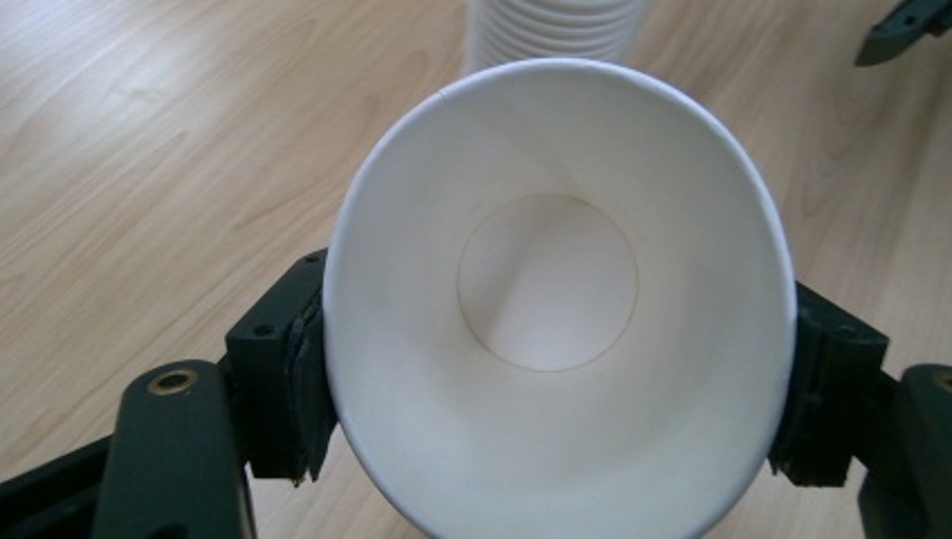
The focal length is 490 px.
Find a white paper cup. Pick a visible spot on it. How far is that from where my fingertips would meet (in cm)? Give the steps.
Where the fingertips would meet: at (519, 278), depth ≈ 11.2 cm
White paper cup: at (560, 302), depth ≈ 12.4 cm
Forward = object depth - fingertip depth = 12.4 - 11.2 = 1.2 cm
Right of the fingertips ≈ 1.2 cm
Down from the fingertips ≈ 0.6 cm
Straight-line distance = √(forward² + right² + down²) = √(1.2² + 1.2² + 0.6²) = 1.8 cm
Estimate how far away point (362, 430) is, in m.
0.08
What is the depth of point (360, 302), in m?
0.09
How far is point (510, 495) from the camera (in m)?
0.08
